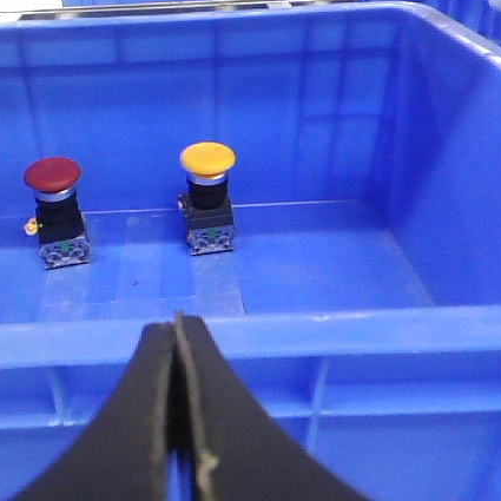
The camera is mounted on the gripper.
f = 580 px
### How much distance separates the camera from the yellow button near (208, 158)?
Around 39 cm

### Hey, how wide's the red button near (51, 175)?
Around 4 cm

### Say the depth of the red button near (51, 175).
Around 38 cm

### How far are the red button near (51, 175) and the yellow button near (208, 158) from each other?
Around 10 cm

